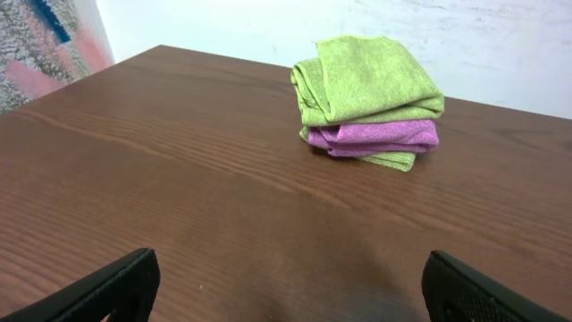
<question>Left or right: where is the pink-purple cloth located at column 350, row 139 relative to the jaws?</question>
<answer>right</answer>
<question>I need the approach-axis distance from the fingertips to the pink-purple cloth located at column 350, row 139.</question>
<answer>0.231 metres</answer>
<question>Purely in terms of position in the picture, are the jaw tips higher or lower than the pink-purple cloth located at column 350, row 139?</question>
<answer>lower</answer>
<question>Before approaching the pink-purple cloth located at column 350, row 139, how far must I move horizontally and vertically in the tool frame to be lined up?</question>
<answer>right by 0.070 metres, down by 0.049 metres</answer>
